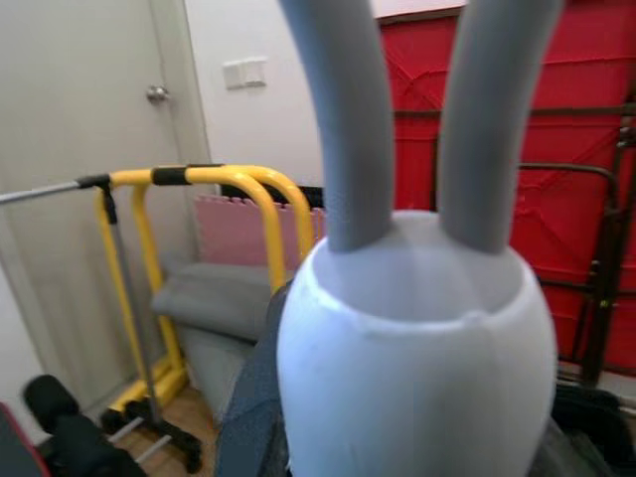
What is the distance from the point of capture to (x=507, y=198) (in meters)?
0.061

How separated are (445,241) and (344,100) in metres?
0.027

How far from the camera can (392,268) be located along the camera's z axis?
0.197 feet

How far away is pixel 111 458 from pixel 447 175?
0.715m

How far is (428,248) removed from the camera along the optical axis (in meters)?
0.062

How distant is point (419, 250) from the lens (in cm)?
6.1

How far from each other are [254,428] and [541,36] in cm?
7.0

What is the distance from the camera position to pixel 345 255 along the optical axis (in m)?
0.064

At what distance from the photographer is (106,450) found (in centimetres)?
60.1

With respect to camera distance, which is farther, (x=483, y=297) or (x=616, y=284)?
(x=616, y=284)

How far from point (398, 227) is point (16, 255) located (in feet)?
3.930

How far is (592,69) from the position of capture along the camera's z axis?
0.822 m

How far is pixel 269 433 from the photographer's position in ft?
0.217

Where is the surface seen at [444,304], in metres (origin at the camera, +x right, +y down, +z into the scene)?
(0.018, 0.010, 0.057)

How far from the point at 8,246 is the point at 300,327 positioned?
1.181 metres

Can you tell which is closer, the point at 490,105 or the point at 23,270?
the point at 490,105

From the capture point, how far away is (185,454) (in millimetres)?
1042

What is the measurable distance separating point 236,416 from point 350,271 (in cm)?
3.2

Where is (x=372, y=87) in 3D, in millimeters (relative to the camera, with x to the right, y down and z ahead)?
(7, -19, 53)

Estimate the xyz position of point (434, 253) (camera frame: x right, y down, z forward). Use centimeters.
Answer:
(1.7, 0.3, 6.1)

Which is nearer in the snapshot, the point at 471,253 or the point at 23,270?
the point at 471,253
